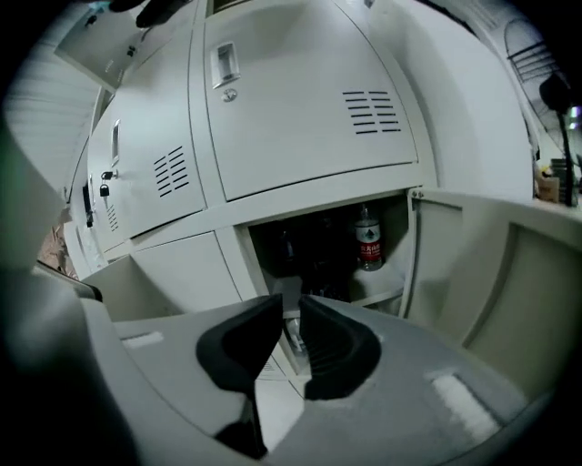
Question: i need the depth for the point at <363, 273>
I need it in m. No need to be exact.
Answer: 0.32 m

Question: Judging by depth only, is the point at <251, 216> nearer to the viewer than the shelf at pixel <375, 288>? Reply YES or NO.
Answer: YES

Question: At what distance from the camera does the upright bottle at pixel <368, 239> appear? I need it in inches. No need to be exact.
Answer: 12 in

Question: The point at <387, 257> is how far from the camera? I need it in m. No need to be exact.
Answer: 0.31 m

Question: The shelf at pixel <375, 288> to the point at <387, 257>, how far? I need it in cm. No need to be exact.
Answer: 10 cm

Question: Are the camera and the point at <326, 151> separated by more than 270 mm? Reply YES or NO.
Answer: NO

